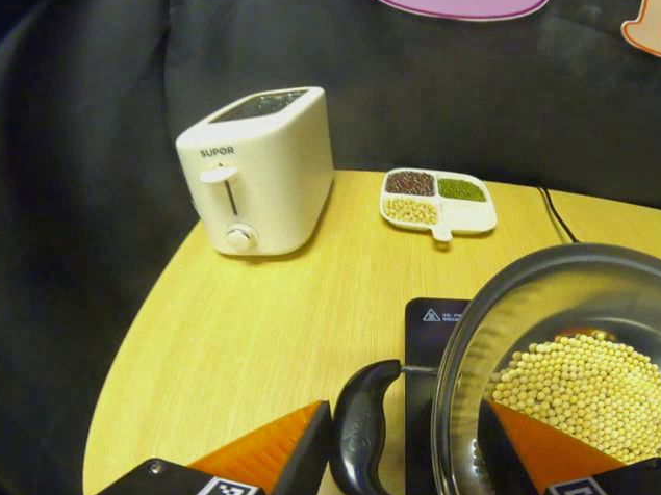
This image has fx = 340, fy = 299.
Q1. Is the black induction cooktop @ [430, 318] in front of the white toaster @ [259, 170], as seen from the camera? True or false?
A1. true

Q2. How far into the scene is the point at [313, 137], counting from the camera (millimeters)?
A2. 353mm

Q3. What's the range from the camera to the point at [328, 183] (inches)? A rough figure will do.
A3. 17in

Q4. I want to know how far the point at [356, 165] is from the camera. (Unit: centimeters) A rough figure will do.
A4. 51cm

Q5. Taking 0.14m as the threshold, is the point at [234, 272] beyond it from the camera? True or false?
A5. true

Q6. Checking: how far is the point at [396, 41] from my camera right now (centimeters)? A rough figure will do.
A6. 36cm

